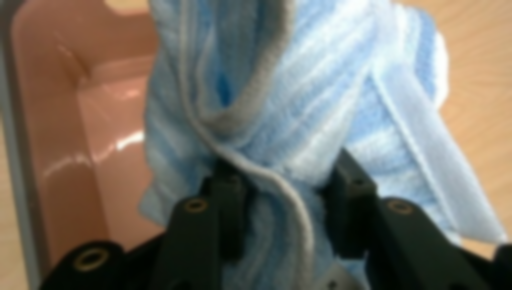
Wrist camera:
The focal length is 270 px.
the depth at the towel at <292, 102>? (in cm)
8cm.
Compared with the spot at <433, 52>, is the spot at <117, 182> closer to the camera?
No.
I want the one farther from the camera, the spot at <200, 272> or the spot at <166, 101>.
The spot at <166, 101>.
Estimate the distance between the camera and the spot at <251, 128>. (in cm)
8cm.
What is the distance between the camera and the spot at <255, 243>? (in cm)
8cm.
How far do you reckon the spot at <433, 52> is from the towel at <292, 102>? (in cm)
7cm.
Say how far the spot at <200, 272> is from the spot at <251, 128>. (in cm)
4cm.
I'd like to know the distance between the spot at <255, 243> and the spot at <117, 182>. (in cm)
17cm.
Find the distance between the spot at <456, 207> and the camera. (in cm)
9cm.
